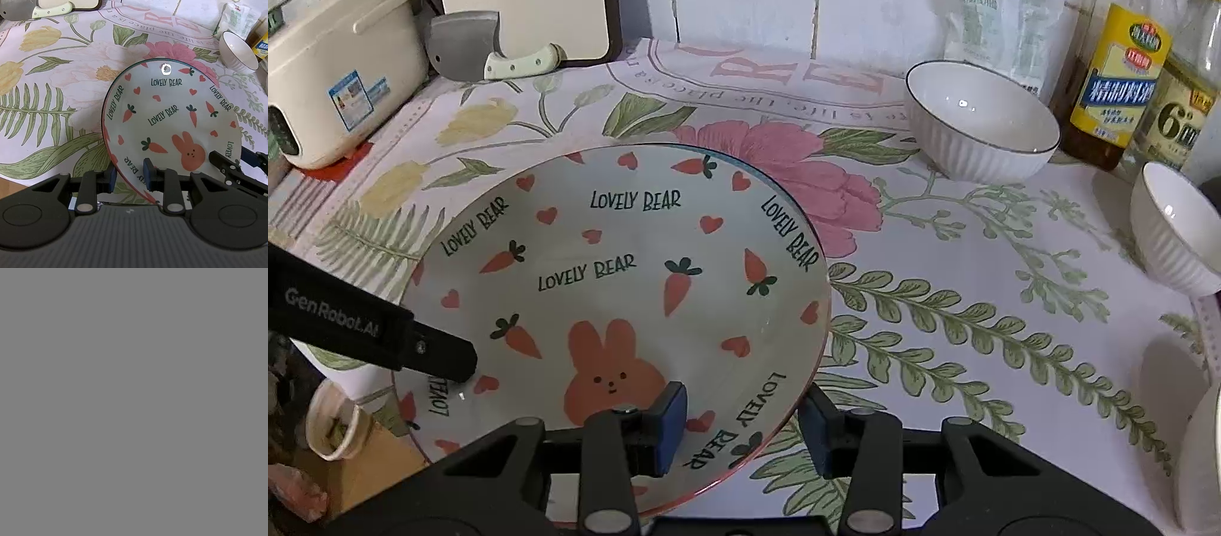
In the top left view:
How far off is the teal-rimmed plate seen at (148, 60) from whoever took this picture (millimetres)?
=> 186
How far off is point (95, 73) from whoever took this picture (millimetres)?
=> 237
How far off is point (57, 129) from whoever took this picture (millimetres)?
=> 205
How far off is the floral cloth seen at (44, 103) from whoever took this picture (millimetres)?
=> 210
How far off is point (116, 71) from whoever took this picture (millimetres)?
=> 244
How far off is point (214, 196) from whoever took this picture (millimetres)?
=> 66
